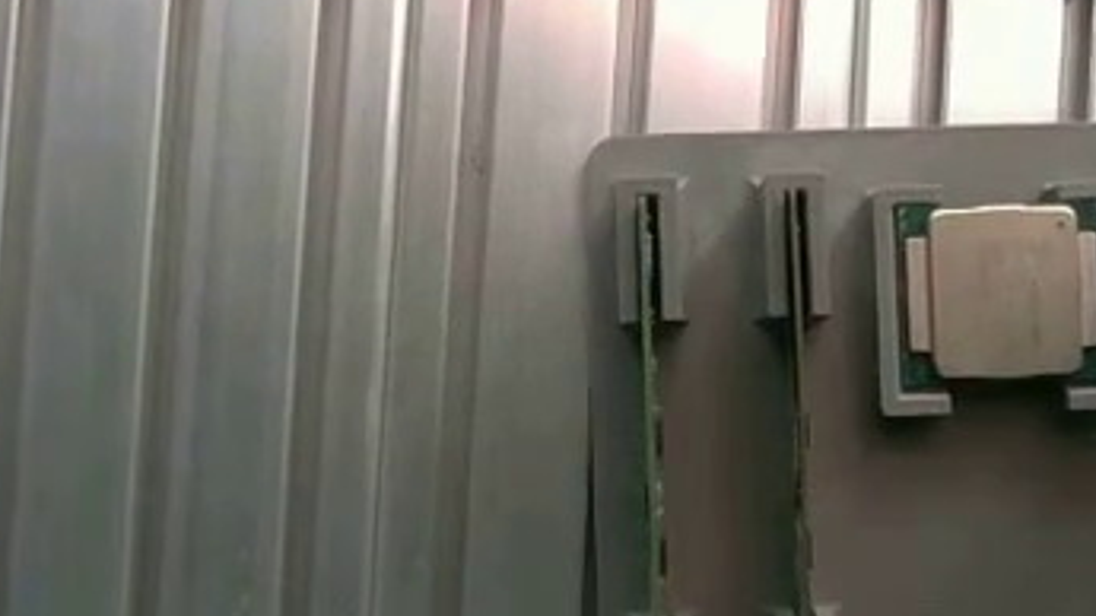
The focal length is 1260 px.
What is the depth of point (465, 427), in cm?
32.7
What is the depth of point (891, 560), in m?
0.324
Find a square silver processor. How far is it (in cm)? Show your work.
Position in the image: (1014, 277)
Opposite edges: (1008, 207), (1008, 376)
Size in the image = 376 - 207 = 169 px
Physical size: about 4.2 cm
Distance from the camera = focal length * physical size / size in the image = 1260 * 4.2 / 169 = 31.3 cm
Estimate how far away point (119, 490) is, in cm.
32.1
